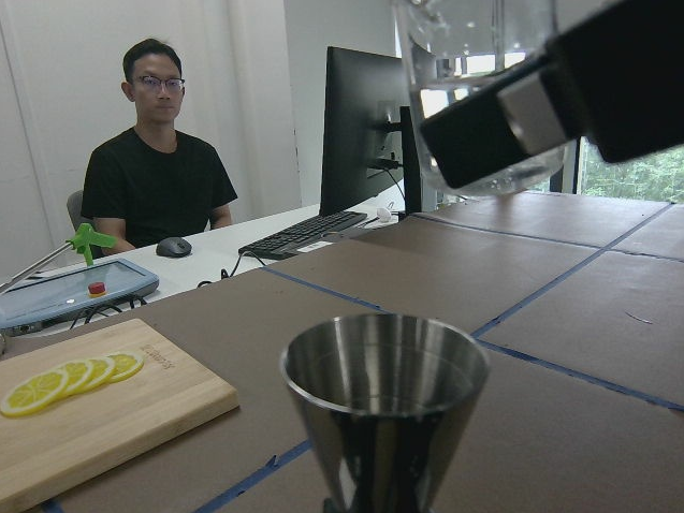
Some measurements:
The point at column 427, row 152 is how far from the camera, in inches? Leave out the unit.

5.2

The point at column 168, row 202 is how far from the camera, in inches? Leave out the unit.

66.5

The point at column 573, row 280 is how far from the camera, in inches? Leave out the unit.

27.2

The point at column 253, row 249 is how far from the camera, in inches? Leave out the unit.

48.7

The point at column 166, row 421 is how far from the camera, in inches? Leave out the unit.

16.1

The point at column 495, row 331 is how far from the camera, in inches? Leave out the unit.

22.1

